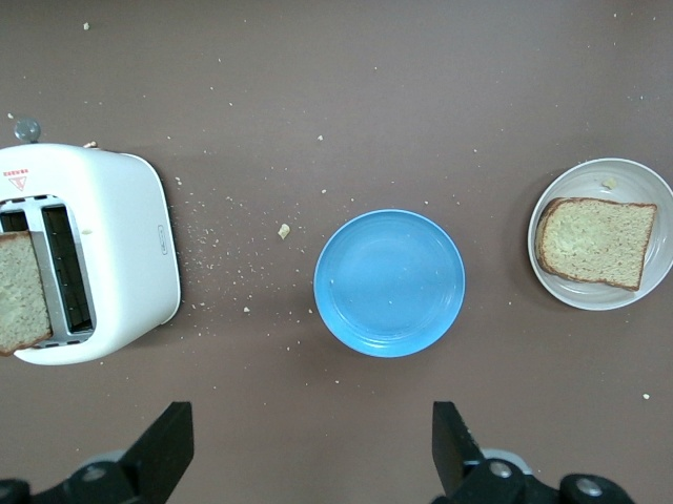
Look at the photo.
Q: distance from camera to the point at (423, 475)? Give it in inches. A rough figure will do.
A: 23 inches
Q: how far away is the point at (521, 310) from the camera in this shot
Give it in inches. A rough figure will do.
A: 22 inches
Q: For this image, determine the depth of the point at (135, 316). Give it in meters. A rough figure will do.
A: 0.43 meters
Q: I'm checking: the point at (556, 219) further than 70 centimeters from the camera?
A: No
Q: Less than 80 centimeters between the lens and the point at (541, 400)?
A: Yes
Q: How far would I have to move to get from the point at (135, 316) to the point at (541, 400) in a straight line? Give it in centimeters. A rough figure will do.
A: 54 centimeters
